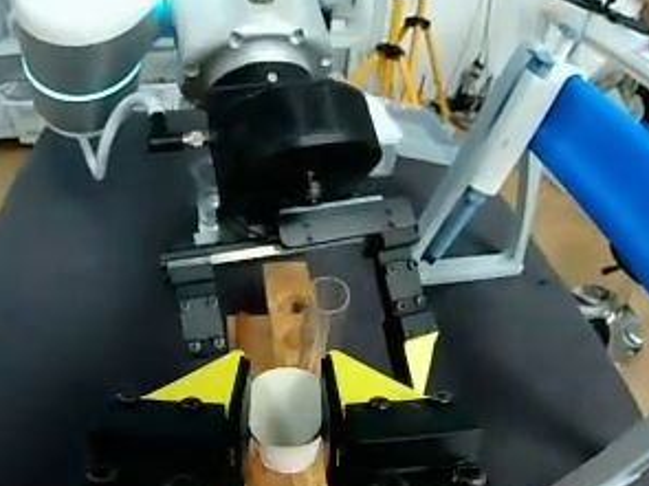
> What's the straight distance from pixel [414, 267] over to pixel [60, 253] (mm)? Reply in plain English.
About 403 millimetres.
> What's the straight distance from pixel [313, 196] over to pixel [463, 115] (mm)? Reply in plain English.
About 2580 millimetres.
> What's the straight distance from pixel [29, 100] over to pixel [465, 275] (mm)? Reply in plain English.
About 1922 millimetres.
